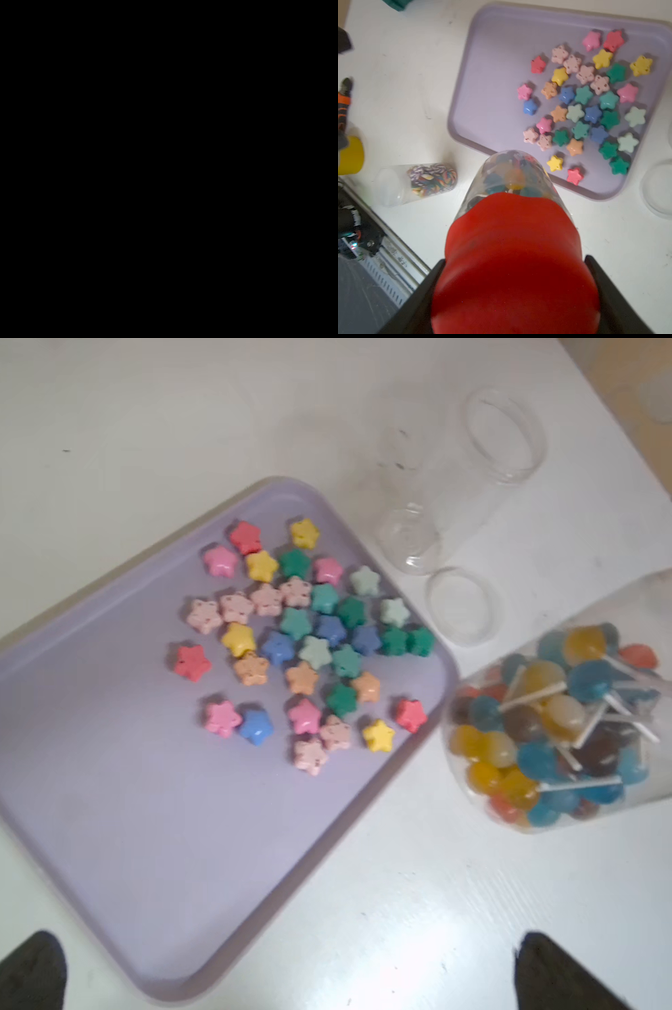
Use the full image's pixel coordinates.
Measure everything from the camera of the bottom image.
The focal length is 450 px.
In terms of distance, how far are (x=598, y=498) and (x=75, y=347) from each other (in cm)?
51.9

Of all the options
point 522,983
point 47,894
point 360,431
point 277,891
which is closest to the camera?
point 522,983

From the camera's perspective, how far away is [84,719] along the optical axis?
0.268 meters

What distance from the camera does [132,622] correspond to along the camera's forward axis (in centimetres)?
29.7

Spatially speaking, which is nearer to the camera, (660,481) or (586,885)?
(586,885)

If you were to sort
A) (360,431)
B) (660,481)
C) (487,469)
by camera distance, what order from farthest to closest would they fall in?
(660,481) → (360,431) → (487,469)

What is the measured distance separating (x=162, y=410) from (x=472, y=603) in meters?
0.298

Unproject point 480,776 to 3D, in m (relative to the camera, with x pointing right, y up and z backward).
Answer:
(0.067, -0.046, -0.220)

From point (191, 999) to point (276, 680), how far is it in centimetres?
19.1

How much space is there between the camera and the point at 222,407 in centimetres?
38.4

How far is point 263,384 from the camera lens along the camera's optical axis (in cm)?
40.8

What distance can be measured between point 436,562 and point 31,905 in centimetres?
37.1

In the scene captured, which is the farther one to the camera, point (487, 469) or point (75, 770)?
point (487, 469)

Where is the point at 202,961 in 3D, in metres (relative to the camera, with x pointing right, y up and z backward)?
(-0.079, -0.159, -0.252)

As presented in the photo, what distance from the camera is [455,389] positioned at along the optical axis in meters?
0.499

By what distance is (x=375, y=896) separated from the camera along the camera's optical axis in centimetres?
30.5

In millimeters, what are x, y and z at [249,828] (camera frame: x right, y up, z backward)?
(-57, -94, -286)

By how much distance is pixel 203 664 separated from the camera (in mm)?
301

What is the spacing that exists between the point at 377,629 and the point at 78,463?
24.9 centimetres

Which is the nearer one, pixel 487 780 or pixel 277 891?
pixel 487 780

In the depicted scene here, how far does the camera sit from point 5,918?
8.84 inches

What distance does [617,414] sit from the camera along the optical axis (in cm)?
63.7

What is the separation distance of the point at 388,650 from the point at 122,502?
222 mm
